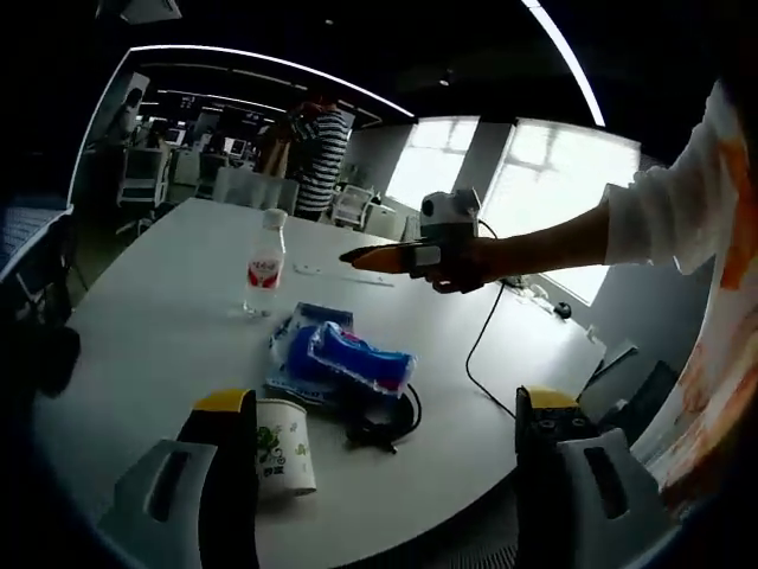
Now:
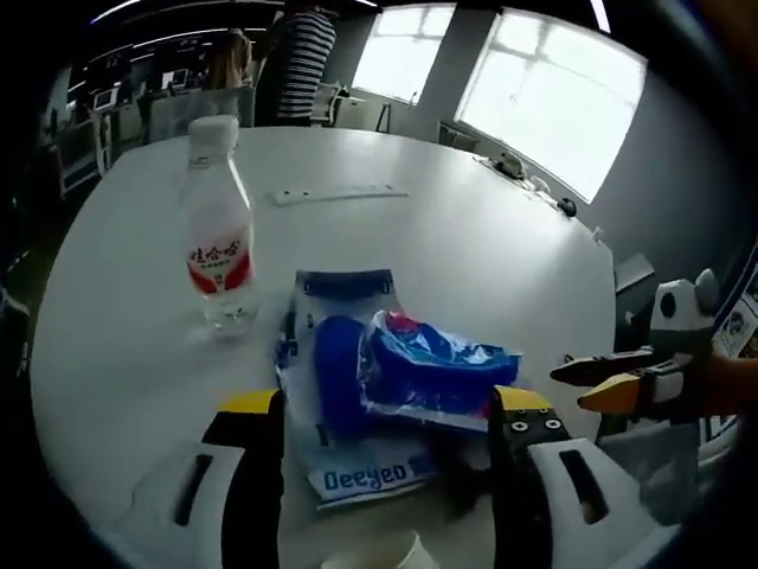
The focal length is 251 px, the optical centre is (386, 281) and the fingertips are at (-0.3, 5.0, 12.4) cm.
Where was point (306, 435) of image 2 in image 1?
[276, 365]
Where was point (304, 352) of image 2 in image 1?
[289, 336]
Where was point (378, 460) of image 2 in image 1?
[306, 387]
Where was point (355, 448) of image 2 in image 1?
[297, 379]
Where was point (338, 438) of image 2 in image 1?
[290, 372]
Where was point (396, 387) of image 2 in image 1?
[330, 354]
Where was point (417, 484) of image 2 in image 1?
[322, 404]
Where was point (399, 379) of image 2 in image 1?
[333, 351]
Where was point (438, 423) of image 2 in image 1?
[345, 374]
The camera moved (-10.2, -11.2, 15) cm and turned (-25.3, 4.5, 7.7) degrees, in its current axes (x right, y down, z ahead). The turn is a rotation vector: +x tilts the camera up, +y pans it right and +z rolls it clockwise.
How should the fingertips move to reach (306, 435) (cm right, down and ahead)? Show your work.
In image 1: (276, 365)
Lens distortion: significant, but it mostly cancels in the depth
Without the rotation = (276, 365) rotated by (25.3, -4.5, -7.7) degrees = (264, 267)
Shift in y = 267 - 435 = -168 px
Pixels from centre = 267 - 281 = -14 px
Depth = (focal length · move down - pixels from centre · move ahead) / shift = (251 · (-11.2) - (-14) · 15) / (-168) = (-2811.2 - (-210)) / (-168) = -2601.2 / (-168) = 15.5 cm
Right of the camera ≈ -6.0 cm
Down from the camera ≈ 11.6 cm
From the fingertips = (right, down, depth) - fingertips = (-6.0, 11.6, 15.5) - (-0.3, 5.0, 12.4) = (-5.7, 6.6, 3.1) cm
Between the fingers? no
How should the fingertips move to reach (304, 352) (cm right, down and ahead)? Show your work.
In image 1: (289, 336)
Lens distortion: small
Without the rotation = (289, 336) rotated by (25.3, -4.5, -7.7) degrees = (267, 238)
Shift in y = 238 - 352 = -114 px
Pixels from centre = 238 - 281 = -43 px
Depth = (focal length · move down - pixels from centre · move ahead) / shift = (251 · (-11.2) - (-43) · 15) / (-114) = (-2811.2 - (-645)) / (-114) = -2166.2 / (-114) = 19.0 cm
Right of the camera ≈ -6.6 cm
Down from the camera ≈ 5.8 cm
From the fingertips = (right, down, depth) - fingertips = (-6.6, 5.8, 19.0) - (-0.3, 5.0, 12.4) = (-6.3, 0.8, 6.6) cm
Between the fingers? no
